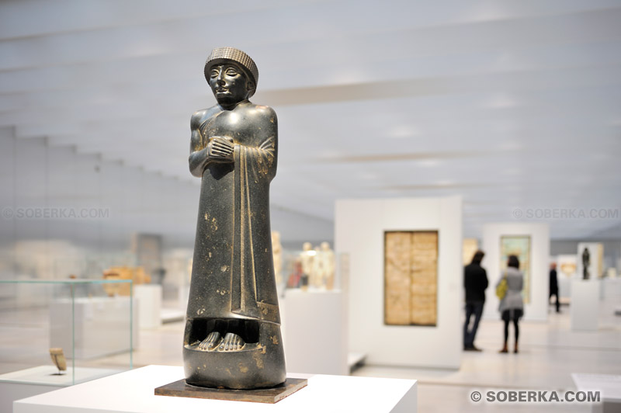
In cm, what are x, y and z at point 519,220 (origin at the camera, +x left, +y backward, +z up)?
(-1001, -2947, -69)

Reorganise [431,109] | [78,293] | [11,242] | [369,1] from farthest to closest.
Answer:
1. [11,242]
2. [431,109]
3. [369,1]
4. [78,293]

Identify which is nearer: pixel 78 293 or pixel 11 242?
pixel 78 293

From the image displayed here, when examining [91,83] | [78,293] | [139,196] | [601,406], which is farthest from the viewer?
[139,196]

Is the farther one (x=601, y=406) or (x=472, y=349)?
(x=472, y=349)

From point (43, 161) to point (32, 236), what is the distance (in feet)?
5.73

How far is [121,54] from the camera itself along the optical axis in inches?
289

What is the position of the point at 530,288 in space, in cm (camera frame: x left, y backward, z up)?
(-650, -1819, -242)

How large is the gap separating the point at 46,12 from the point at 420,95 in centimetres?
524

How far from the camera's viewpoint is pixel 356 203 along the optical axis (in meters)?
10.4

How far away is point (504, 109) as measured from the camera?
9.99 m

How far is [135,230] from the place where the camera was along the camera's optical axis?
58.6 ft

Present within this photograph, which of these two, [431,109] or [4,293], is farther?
[431,109]

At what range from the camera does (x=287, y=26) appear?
21.6 feet

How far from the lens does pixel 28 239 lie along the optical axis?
13.8 meters

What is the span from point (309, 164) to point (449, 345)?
285 inches

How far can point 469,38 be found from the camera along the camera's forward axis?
6.85 m

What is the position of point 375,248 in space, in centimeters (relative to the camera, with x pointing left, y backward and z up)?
(-106, -1011, -69)

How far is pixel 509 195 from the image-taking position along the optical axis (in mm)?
21516

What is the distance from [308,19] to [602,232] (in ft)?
114

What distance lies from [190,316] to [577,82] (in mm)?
7137

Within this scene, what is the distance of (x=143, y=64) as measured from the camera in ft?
26.8

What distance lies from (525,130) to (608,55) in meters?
4.20
